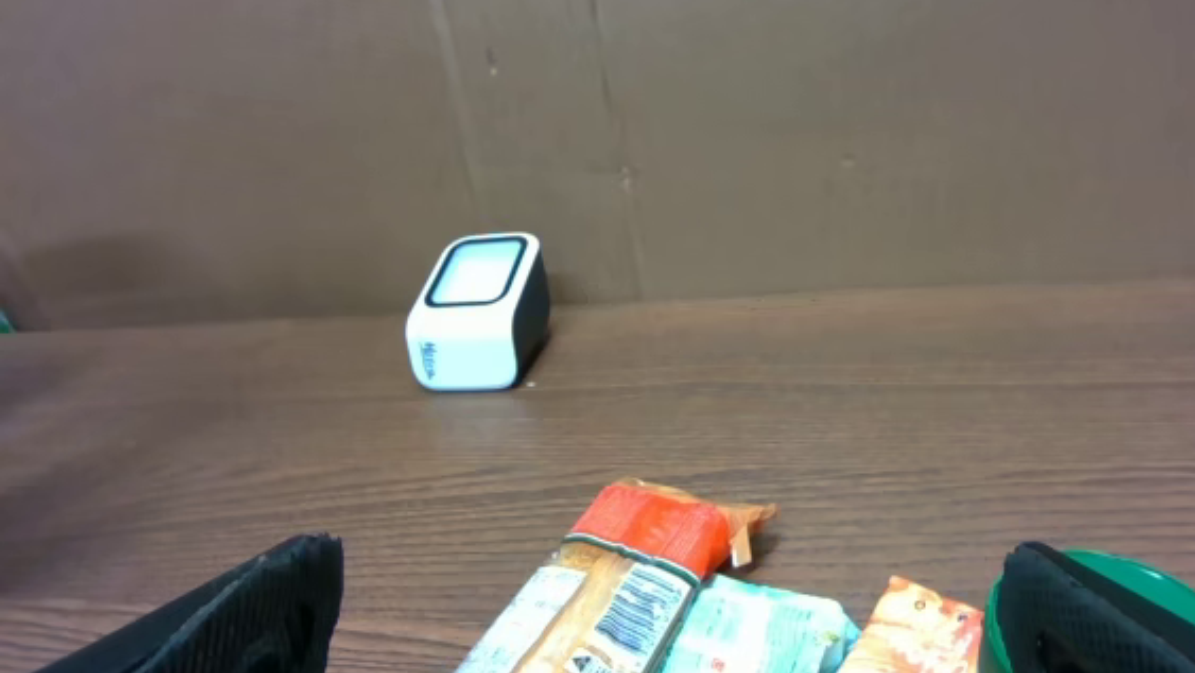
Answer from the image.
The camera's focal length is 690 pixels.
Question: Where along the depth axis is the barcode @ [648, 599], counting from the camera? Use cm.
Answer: 28.6 cm

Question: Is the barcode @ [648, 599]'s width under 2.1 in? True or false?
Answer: True

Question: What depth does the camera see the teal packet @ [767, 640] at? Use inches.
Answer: 10.7 in

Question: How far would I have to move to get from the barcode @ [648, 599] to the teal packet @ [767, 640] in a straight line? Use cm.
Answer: 5.1 cm

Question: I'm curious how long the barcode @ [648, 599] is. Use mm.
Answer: 37 mm

